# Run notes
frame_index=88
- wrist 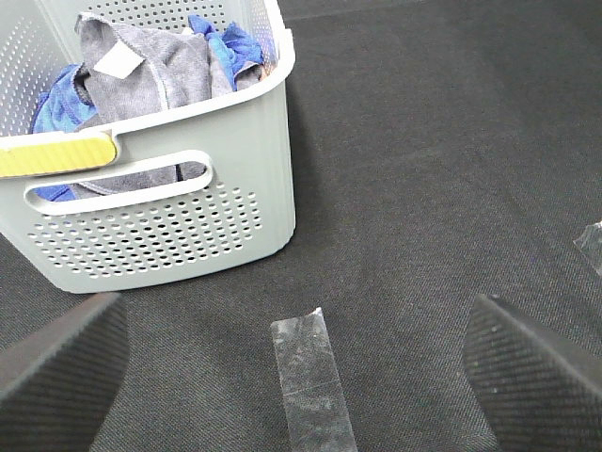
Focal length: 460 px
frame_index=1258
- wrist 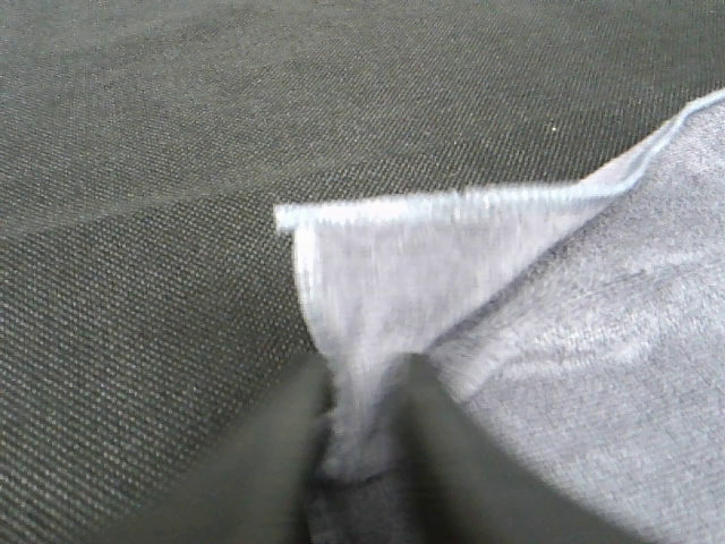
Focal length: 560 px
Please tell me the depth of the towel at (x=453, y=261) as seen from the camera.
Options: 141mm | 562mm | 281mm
141mm
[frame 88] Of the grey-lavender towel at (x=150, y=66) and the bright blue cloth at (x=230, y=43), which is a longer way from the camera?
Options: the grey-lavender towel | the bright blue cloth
the bright blue cloth
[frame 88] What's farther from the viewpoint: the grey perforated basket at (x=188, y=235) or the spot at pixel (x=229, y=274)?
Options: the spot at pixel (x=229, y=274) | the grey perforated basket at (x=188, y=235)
the spot at pixel (x=229, y=274)
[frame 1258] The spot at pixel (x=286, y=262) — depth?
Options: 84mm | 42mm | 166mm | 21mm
166mm
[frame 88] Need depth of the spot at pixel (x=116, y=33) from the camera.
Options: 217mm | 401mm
401mm
